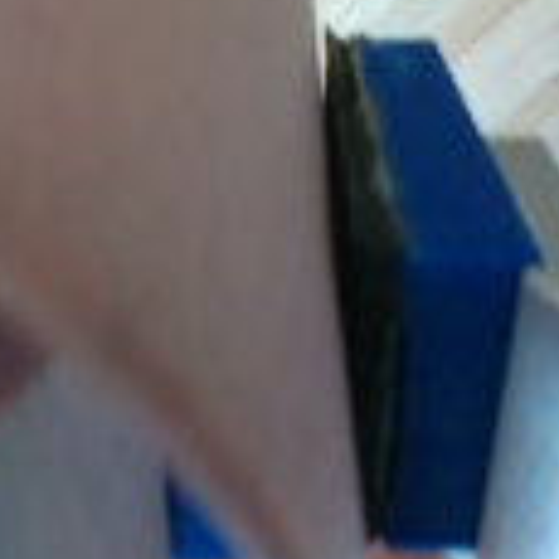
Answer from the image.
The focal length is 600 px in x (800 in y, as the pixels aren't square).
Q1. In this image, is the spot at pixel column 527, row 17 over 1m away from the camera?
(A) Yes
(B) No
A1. (B)

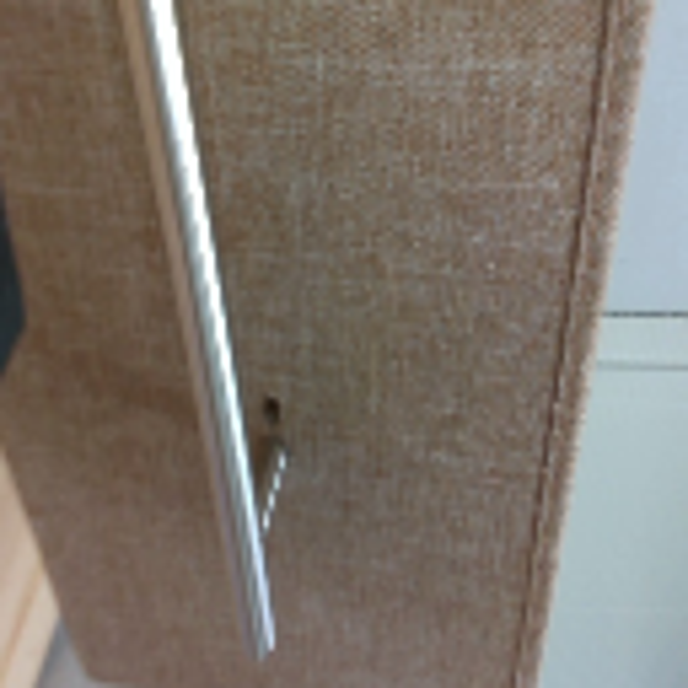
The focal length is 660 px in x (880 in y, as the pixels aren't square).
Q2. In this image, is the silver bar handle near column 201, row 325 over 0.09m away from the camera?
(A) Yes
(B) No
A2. (A)

